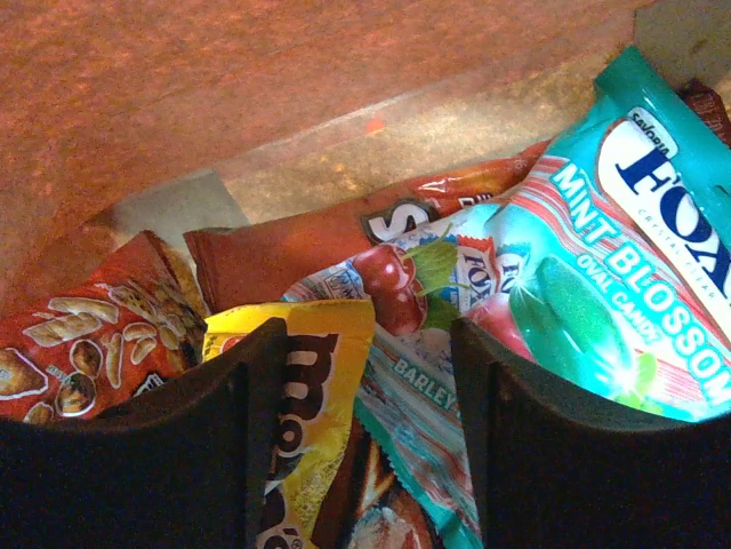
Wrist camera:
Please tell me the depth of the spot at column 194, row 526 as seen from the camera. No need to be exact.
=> 0.08 metres
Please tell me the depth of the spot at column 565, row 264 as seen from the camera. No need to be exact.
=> 0.15 metres
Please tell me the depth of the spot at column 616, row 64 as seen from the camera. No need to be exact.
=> 0.16 metres
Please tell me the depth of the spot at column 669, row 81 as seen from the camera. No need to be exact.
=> 0.16 metres
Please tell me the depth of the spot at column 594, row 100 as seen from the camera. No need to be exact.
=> 0.16 metres
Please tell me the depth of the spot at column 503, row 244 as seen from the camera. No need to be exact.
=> 0.15 metres
